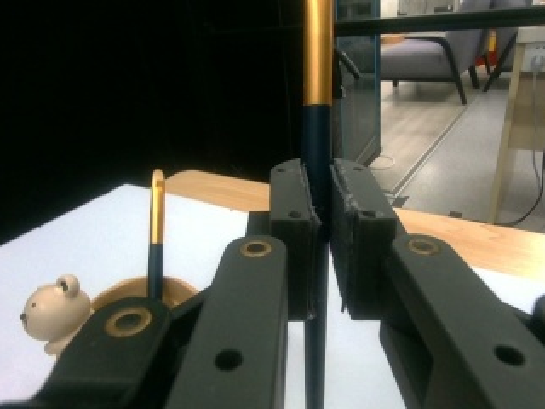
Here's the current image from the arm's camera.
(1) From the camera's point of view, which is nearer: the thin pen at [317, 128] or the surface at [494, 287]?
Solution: The thin pen at [317, 128].
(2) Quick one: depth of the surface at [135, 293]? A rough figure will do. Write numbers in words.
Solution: Twenty centimetres.
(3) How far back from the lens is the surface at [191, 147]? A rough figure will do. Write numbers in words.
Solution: One hundred forty-five centimetres.
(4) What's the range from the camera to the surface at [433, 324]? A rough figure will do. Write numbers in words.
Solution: Six centimetres.
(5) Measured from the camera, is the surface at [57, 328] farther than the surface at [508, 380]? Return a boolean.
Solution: True
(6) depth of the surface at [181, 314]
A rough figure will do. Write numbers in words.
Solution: Seven centimetres.
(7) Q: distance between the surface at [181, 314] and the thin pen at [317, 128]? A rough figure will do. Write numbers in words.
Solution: Five centimetres.
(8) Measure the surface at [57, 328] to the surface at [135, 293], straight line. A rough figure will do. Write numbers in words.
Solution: Five centimetres.
